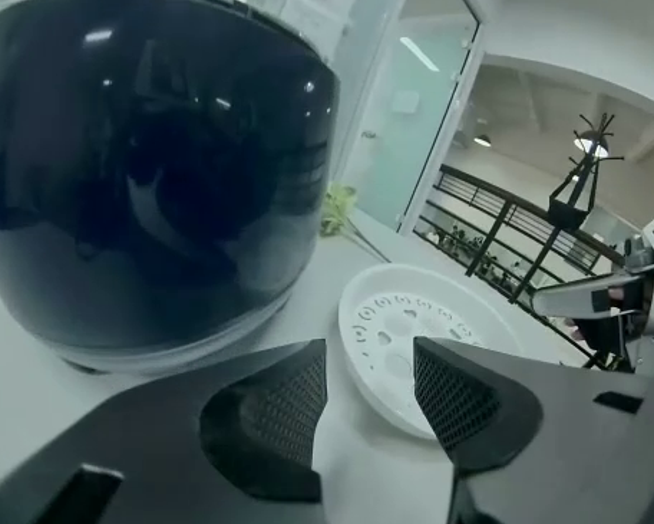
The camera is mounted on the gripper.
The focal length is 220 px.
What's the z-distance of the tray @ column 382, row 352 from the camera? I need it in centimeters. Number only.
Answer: 20.4
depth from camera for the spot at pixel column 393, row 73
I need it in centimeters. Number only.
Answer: 163.7
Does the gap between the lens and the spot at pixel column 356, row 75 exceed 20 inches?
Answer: Yes
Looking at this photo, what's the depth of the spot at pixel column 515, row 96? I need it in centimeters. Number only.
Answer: 229.4
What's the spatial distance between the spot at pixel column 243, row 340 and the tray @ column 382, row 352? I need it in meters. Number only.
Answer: 0.129
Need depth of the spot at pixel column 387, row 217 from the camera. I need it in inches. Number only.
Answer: 83.3
